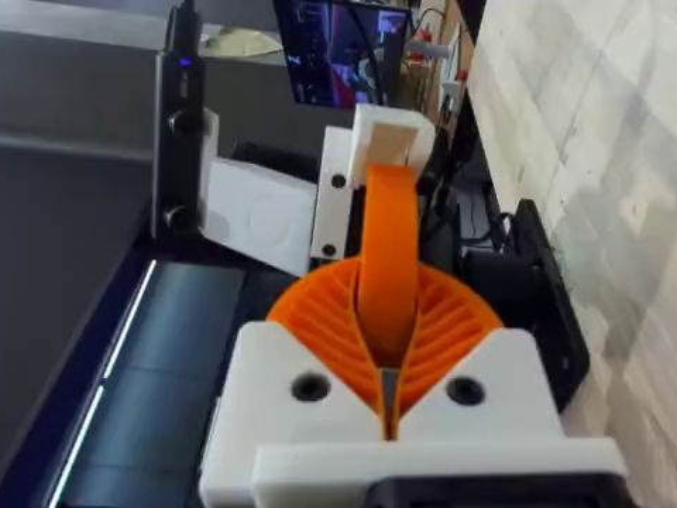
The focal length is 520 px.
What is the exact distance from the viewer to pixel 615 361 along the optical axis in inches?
12.14

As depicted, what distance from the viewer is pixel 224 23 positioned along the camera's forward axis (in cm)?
339.4

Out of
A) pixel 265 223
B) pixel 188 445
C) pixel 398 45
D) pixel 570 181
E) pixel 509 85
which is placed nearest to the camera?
pixel 265 223

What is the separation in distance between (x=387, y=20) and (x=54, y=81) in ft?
8.004

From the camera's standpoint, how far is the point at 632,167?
30.9 cm

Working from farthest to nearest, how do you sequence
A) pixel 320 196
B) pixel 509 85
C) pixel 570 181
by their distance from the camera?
pixel 509 85 → pixel 570 181 → pixel 320 196

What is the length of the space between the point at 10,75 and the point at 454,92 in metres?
2.744

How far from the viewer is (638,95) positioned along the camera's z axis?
12.24 inches

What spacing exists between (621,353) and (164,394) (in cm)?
351.6

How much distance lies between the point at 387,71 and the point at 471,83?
0.784 metres

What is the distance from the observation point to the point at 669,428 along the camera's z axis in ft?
0.824

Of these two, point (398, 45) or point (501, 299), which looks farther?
point (398, 45)

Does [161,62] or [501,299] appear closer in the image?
[161,62]

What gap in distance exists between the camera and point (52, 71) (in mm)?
2980

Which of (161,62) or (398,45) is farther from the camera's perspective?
(398,45)

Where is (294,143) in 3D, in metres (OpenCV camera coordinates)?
(-0.277, -0.701, 3.273)

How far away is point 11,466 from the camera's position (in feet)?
7.620

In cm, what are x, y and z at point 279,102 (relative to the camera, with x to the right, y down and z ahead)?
(-34.9, -91.5, 312.2)

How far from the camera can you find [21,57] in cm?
293.8

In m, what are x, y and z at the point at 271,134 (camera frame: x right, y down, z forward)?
(-0.415, -0.747, 3.248)

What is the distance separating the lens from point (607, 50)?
35.9cm

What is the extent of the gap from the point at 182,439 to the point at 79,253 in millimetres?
1290

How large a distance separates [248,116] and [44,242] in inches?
53.19
